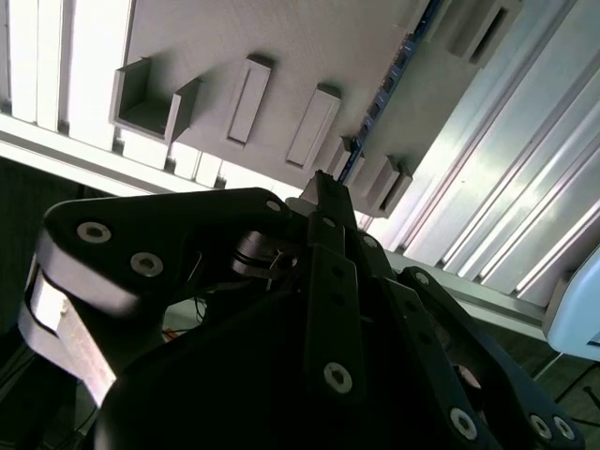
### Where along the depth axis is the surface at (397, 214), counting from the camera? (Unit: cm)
29.4 centimetres

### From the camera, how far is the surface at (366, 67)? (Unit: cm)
23.1 centimetres

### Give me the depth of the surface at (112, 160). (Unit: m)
0.281 metres

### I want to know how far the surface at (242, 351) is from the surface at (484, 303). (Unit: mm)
332 millimetres

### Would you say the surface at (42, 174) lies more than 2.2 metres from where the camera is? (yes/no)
No

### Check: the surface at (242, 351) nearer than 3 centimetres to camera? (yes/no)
No

